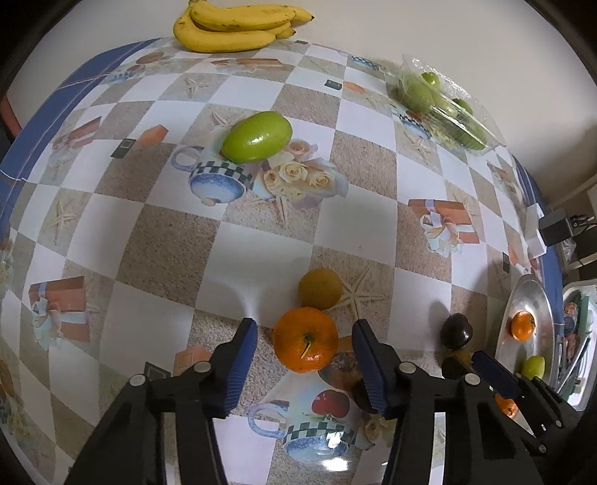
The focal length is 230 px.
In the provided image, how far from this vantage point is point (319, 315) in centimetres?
12.1

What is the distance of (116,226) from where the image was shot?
0.428ft

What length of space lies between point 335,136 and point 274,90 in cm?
9.2

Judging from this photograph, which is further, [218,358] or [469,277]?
[469,277]

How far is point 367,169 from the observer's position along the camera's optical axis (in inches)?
7.43

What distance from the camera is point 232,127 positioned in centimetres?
17.3

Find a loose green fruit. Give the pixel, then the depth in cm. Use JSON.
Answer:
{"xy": [258, 136], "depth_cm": 14.1}

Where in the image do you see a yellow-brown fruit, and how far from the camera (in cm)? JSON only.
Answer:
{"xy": [320, 289], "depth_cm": 13.1}

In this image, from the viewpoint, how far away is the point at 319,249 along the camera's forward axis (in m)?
0.16

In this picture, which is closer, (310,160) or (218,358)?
(218,358)

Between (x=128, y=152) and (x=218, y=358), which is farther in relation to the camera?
(x=128, y=152)

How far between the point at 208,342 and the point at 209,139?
16.1 centimetres

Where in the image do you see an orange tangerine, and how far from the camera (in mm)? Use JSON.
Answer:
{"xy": [305, 343], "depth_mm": 112}

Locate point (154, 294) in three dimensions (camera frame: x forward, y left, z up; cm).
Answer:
(12.7, 9.7, -2.1)

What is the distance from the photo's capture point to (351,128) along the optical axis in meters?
0.20

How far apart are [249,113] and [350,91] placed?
138mm

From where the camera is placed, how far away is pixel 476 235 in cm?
20.2

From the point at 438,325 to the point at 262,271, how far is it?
15.0 cm

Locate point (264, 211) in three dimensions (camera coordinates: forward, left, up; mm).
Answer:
(158, 27, 36)

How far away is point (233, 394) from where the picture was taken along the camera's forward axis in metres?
0.07
